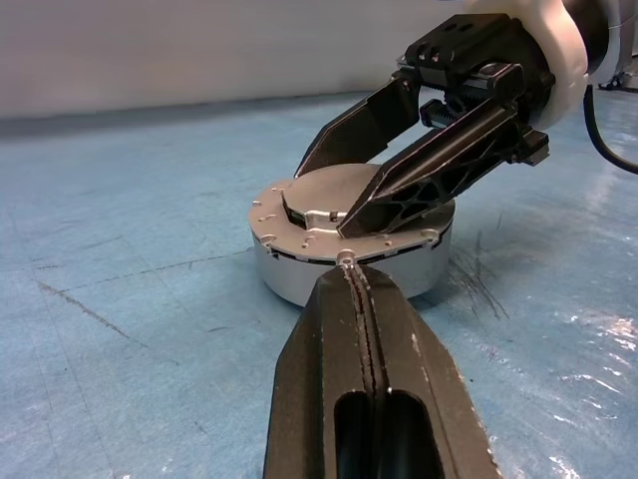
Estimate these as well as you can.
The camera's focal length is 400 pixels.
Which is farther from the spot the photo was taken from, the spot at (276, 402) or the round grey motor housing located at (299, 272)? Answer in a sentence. The round grey motor housing located at (299, 272) is more distant.
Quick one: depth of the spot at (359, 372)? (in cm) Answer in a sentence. The depth is 6.4 cm.
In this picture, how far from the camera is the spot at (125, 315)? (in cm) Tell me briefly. Roughly 17.4 cm from the viewpoint.
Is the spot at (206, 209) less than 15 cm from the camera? no
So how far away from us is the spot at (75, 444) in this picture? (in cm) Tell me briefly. Looks like 12.2 cm.
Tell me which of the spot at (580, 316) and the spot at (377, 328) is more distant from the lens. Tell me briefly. Looks like the spot at (580, 316).
